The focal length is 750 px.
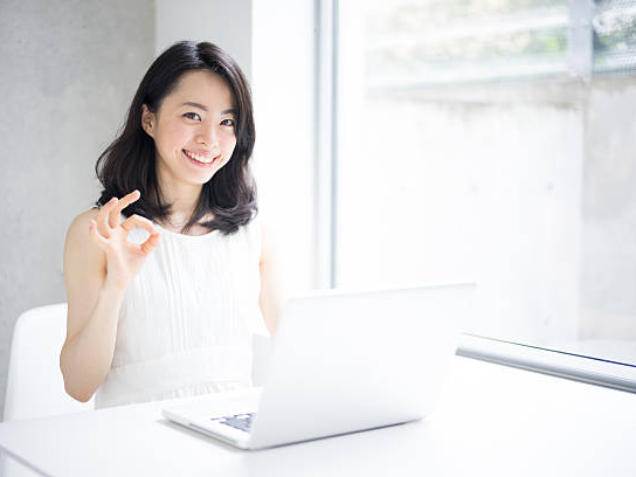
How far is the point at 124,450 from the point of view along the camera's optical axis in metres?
1.01

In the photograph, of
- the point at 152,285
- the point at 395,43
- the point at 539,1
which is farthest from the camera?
the point at 395,43

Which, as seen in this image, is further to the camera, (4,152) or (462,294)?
(4,152)

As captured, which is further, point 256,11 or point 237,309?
point 256,11

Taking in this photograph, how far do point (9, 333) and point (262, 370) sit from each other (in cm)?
80

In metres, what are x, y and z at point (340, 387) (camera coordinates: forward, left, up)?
(1.05, -0.03, -0.21)

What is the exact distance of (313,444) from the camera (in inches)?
41.9

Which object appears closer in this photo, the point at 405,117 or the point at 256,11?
the point at 256,11

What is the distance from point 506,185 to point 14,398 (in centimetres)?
151

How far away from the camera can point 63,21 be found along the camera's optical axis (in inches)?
93.6

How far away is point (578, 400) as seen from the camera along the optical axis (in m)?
1.46

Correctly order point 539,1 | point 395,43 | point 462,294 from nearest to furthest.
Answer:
1. point 462,294
2. point 539,1
3. point 395,43

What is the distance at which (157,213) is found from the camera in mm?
1716

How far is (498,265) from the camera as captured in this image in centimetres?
236

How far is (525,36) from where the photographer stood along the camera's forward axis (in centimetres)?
217

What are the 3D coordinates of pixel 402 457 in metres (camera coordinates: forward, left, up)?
(1.02, -0.12, -0.30)

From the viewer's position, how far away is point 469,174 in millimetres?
2424

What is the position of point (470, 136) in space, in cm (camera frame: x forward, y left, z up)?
(243, -49, 33)

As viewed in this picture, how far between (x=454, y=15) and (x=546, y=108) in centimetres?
49

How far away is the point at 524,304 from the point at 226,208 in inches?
38.9

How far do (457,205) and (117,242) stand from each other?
57.6 inches

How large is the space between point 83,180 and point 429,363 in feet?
5.42

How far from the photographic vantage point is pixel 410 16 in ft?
8.35
